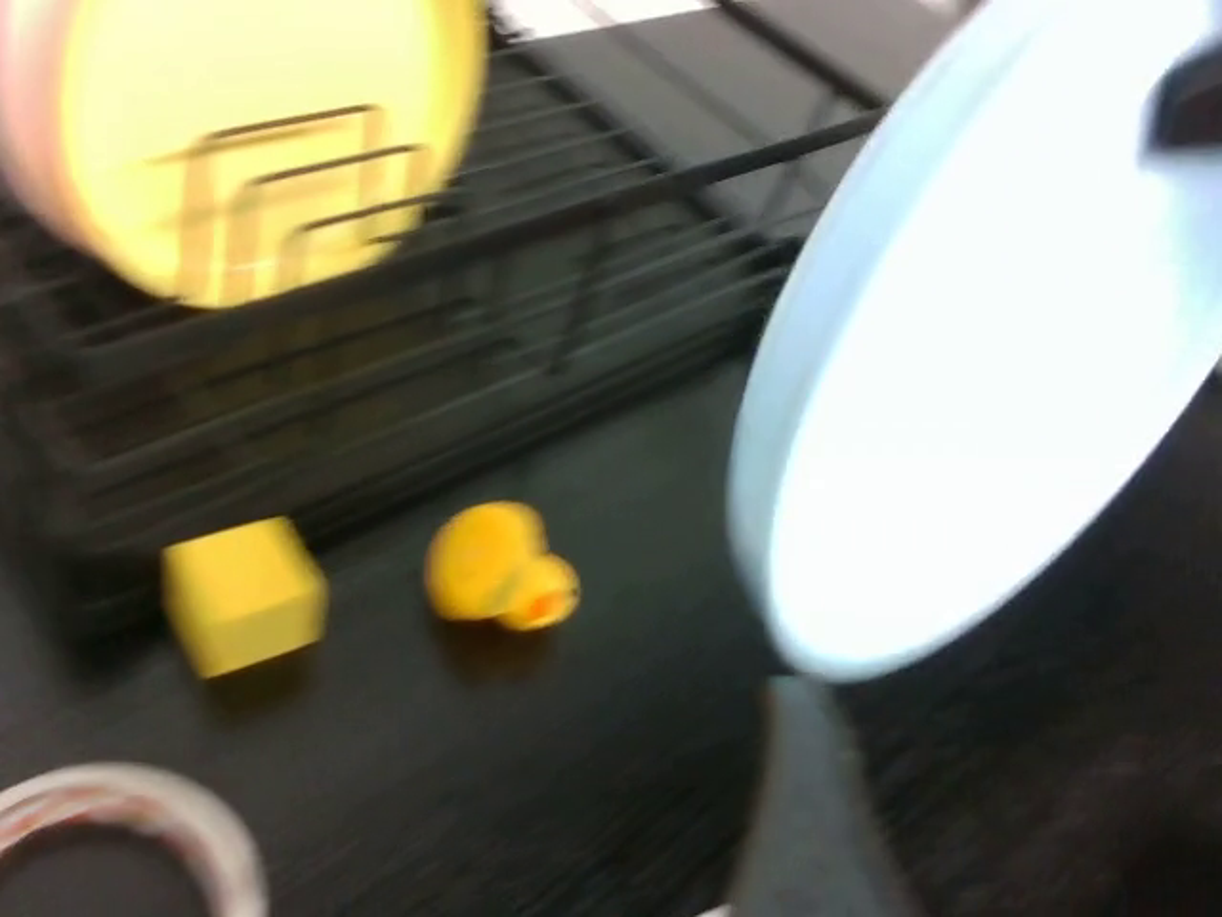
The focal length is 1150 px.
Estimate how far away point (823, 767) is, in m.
0.091
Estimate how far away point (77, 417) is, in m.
0.445
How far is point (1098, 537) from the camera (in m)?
0.594
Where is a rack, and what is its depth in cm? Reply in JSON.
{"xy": [579, 272], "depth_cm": 61.1}
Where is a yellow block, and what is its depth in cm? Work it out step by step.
Pixel: (243, 587)
Edges: (226, 531), (265, 659)
Apparent size = √((265 − 226)² + (659 − 531)²) = 134 px
Real size ≈ 4.8 cm
Distance from the camera = focal length × real size / apparent size = 1150 × 4.8 / 134 = 41.2 cm
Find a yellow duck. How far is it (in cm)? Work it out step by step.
Pixel: (489, 568)
Edges: (502, 503), (502, 623)
Apparent size = 623 − 503 = 120 px
Real size ≈ 4.7 cm
Distance from the camera = focal length × real size / apparent size = 1150 × 4.7 / 120 = 45.0 cm
